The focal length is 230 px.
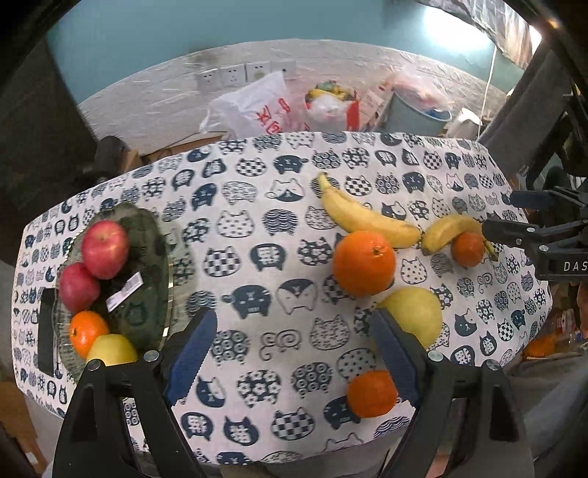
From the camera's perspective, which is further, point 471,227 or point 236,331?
point 471,227

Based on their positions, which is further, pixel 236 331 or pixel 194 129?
pixel 194 129

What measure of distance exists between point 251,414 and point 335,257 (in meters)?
0.176

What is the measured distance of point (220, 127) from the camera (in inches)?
24.92

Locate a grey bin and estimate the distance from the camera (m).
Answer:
(415, 118), 0.584 m

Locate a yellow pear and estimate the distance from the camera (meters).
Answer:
(413, 314), 0.170 meters

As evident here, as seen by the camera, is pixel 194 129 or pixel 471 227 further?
pixel 194 129

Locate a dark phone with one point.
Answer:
(46, 331)

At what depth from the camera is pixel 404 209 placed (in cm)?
29.1

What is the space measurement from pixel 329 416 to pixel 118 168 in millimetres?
947

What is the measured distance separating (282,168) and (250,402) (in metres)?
0.282

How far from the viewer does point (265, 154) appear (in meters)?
0.298

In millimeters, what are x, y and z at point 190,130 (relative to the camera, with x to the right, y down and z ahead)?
(-402, -465, 741)

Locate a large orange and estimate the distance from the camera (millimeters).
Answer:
[364,263], 199 millimeters

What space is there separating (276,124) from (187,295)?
0.617 metres

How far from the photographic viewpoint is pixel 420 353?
7.1 centimetres

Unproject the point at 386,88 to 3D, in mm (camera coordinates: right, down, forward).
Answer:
(336, -567, 605)

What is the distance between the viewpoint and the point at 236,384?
0.178 meters

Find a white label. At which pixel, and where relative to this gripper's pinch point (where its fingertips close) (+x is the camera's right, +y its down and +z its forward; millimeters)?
[124,296], offset (-220, 29, 101)

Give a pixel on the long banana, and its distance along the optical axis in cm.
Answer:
[362,217], 24.5 cm

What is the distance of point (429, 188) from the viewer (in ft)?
0.993

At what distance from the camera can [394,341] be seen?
83 mm

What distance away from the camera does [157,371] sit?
0.063 meters
